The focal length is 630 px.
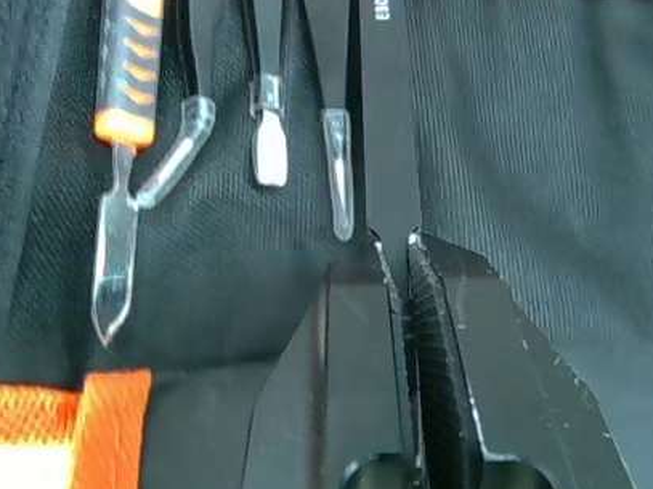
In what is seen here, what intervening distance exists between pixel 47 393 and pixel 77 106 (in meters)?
0.05

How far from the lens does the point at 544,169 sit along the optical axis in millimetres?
131

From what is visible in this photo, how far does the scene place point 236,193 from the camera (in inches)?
4.83

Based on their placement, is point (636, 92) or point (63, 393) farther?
point (636, 92)

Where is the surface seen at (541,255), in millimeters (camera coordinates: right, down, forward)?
(43, 2, 125)

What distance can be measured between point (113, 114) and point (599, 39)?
0.11 meters

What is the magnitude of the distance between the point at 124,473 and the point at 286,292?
0.132ft

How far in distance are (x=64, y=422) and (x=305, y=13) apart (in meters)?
0.09

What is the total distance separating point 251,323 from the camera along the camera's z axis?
0.12 meters

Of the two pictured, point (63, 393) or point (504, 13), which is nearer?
point (63, 393)

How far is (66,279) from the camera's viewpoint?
11.0 centimetres

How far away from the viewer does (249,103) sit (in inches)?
5.06

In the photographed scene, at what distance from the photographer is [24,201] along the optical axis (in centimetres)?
10.6

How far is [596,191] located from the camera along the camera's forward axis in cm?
13.0

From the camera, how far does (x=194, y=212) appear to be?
0.12 m

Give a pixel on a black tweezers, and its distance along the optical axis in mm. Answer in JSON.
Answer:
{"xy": [387, 85], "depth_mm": 130}

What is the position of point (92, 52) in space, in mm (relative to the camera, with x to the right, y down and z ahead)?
(-43, -36, 116)
